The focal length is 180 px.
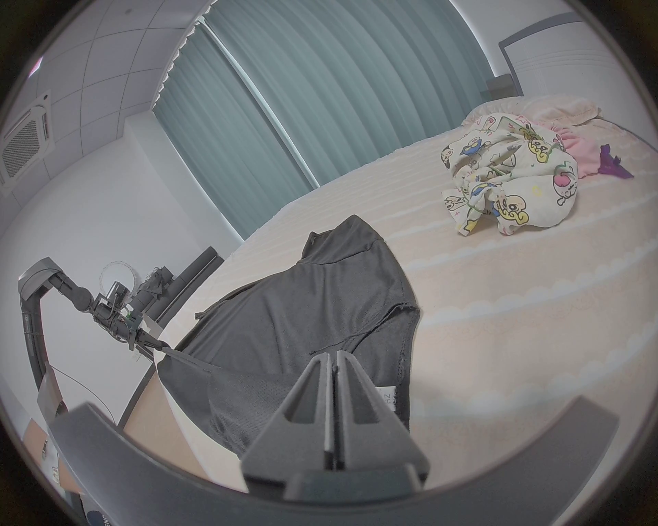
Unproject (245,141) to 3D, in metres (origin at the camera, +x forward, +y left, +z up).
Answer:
(1.521, 0.863, 1.265)

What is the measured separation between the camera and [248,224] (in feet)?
7.725

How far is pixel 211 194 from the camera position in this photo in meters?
2.138

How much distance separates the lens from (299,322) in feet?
0.758

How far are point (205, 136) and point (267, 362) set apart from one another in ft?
8.242

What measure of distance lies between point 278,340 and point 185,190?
276.6 centimetres

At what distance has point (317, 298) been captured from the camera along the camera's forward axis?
251 mm

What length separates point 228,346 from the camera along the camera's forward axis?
276 mm

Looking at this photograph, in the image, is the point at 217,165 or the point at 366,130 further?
the point at 217,165

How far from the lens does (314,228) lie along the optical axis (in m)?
0.533

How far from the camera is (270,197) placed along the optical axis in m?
1.936

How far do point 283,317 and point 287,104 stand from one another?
5.750 feet

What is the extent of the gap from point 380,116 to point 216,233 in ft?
7.960

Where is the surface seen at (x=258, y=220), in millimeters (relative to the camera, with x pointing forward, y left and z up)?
(2227, 922, 569)

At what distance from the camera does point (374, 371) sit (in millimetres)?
134

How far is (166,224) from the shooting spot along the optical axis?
5.767 ft

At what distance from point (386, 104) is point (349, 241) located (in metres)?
1.414

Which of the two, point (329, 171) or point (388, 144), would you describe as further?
point (329, 171)

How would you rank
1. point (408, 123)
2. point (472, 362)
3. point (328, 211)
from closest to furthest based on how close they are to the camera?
point (472, 362), point (328, 211), point (408, 123)

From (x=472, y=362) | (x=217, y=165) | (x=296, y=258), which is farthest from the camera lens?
(x=217, y=165)

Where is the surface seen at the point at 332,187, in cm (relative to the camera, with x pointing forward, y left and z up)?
(99.9, -2.3, 44.2)

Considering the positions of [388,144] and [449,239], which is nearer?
[449,239]

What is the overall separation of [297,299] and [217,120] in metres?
2.262
